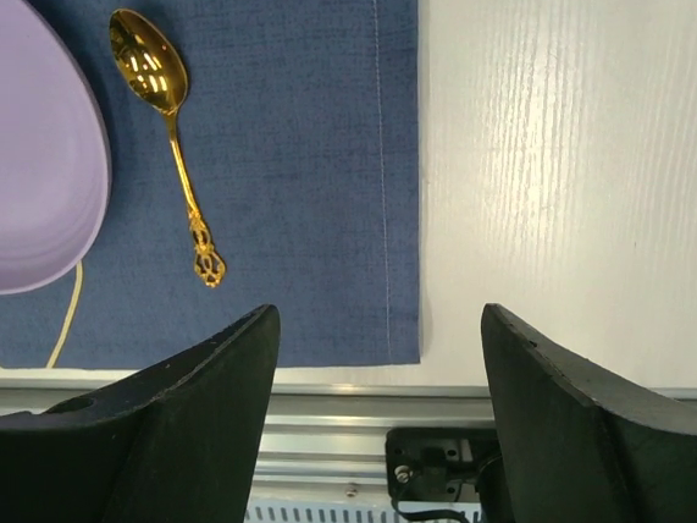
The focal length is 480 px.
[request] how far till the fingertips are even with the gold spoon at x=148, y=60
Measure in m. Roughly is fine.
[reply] 0.15 m.
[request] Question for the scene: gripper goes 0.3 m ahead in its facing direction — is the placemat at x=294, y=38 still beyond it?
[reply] No.
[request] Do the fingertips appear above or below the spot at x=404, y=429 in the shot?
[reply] Above.
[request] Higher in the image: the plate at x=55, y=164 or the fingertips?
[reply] The plate at x=55, y=164.
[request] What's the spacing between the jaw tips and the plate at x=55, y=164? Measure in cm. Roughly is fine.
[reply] 25 cm.
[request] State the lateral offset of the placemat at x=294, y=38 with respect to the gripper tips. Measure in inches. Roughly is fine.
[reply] 2 in to the left.
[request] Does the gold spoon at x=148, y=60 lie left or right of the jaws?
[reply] Left.
